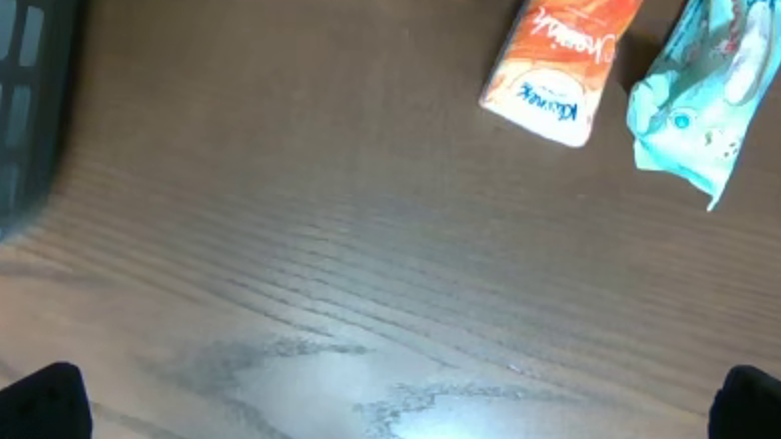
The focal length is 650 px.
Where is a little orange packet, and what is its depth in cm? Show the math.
Location: (581, 9)
Endpoints: (511, 32), (610, 71)
Apparent size = √((610 - 511)² + (71 - 32)²) = 106 px
Actual size ≈ 4.6 cm
Depth = focal length × actual size / apparent size = 650 × 4.6 / 106 = 28.2 cm
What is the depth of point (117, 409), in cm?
34.4
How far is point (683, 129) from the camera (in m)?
0.273
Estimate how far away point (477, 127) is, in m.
0.323
